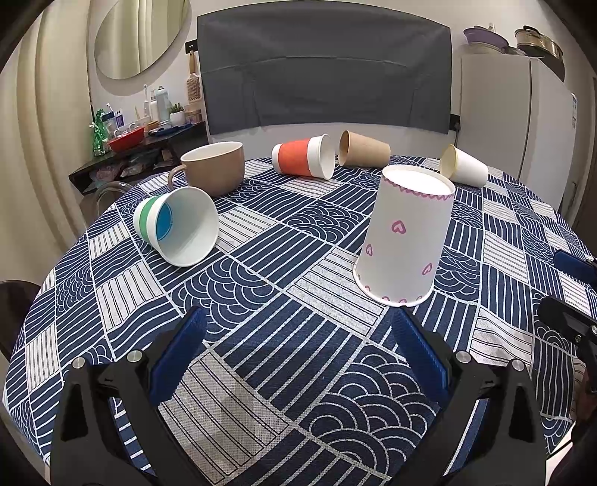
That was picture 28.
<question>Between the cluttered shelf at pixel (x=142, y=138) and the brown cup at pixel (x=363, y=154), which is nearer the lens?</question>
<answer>brown cup</answer>
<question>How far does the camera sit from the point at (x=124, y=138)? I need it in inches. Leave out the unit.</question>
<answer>25.2</answer>
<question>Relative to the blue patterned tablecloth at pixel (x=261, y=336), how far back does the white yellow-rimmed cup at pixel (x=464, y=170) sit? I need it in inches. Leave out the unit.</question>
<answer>7.0</answer>
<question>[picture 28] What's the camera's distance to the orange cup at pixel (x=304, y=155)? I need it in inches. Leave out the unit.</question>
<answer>13.2</answer>
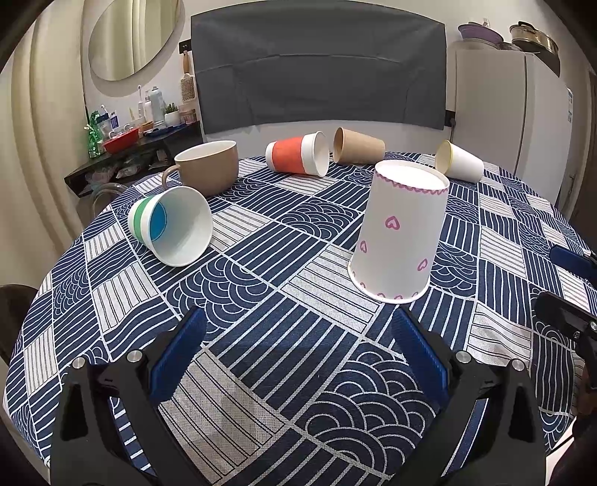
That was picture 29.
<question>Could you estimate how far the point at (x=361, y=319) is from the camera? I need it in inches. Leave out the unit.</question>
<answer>6.1</answer>
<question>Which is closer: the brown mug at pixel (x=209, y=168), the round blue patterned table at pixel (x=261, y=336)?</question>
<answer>round blue patterned table</answer>
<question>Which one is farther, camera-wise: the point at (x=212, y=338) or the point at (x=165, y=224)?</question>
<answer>point at (x=165, y=224)</answer>
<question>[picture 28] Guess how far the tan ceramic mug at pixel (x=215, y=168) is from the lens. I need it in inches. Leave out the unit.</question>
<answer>11.5</answer>
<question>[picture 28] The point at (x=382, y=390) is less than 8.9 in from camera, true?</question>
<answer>Yes.</answer>
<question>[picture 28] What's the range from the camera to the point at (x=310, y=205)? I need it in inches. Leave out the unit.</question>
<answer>11.8</answer>
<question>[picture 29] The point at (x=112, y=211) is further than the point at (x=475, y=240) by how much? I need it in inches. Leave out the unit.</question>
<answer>4.6</answer>
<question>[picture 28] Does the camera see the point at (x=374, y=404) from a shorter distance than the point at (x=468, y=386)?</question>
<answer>No.</answer>
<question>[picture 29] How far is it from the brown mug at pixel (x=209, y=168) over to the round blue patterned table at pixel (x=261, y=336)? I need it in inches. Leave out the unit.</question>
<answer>9.5</answer>
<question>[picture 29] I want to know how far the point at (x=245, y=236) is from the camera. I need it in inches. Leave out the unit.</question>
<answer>9.6</answer>
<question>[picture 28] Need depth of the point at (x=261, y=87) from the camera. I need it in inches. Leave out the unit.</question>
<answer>31.5</answer>
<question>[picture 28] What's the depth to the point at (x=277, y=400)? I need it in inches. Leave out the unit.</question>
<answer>4.5</answer>
